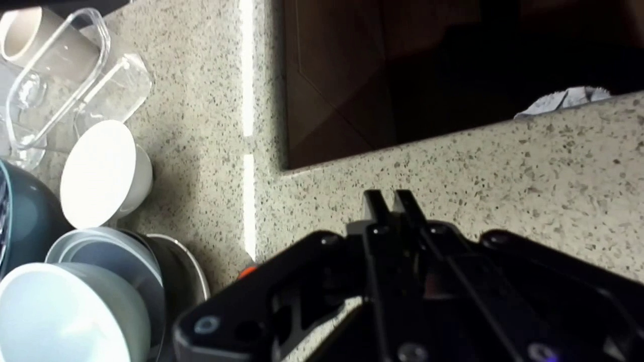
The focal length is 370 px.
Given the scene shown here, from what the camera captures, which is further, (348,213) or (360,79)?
(360,79)

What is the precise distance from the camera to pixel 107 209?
0.418m

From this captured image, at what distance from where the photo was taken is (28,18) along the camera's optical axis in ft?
1.694

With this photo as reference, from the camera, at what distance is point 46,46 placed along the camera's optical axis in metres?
0.493

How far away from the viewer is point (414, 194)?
323mm

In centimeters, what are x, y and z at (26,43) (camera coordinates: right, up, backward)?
(-41.1, 19.1, -51.1)

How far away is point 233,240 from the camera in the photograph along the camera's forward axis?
0.399m

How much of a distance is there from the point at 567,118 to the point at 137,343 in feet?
1.265

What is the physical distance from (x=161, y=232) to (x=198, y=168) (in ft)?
0.297

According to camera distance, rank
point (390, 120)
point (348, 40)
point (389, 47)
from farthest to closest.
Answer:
point (389, 47) → point (390, 120) → point (348, 40)

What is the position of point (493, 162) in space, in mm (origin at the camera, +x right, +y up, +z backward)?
(138, 16, -301)

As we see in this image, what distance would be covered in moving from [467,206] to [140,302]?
11.72 inches

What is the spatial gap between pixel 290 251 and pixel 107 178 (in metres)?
0.401

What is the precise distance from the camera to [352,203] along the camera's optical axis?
0.347 metres

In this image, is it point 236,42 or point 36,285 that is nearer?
point 36,285

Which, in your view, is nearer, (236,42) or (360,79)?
(236,42)

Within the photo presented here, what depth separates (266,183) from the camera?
398 mm

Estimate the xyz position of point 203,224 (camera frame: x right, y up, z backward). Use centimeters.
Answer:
(-13.9, -5.0, -42.4)

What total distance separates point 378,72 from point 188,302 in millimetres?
910

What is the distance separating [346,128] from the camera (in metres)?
0.682

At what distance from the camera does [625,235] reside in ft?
0.831

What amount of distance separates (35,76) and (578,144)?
68.2cm

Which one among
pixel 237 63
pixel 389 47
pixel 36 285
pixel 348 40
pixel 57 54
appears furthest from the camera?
pixel 389 47
